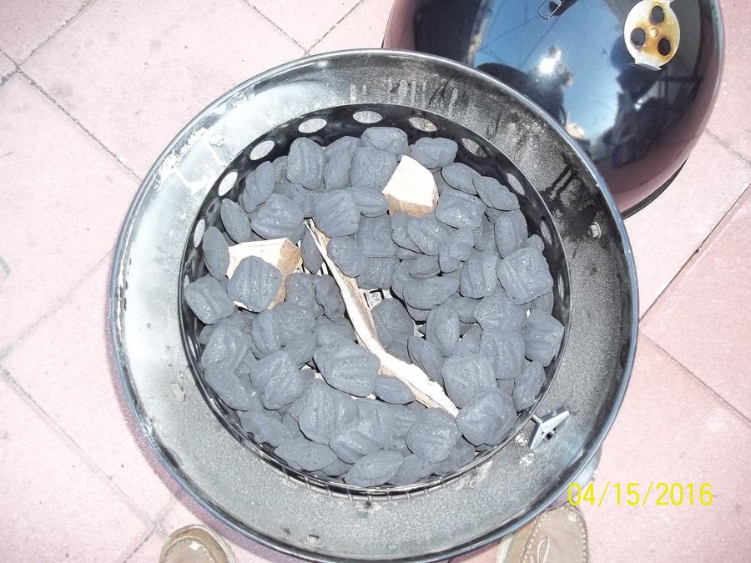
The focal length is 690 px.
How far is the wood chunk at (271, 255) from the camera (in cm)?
71.6
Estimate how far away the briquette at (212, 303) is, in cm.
66.8
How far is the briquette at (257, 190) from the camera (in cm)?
73.1
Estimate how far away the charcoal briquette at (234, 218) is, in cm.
71.5
